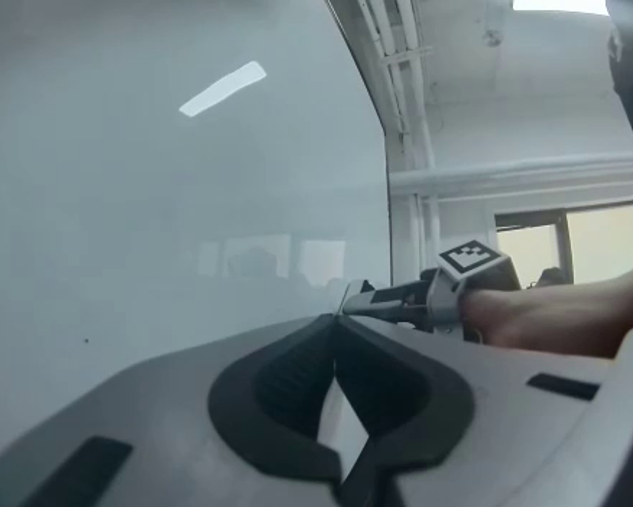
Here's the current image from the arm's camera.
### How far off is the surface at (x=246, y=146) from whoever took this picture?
Maybe 14.9 centimetres.

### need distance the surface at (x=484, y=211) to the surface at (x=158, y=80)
Around 261.7 centimetres.

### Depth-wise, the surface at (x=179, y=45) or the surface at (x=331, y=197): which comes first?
The surface at (x=179, y=45), I think.

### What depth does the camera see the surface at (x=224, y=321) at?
The surface at (x=224, y=321) sits about 13.9 centimetres away.

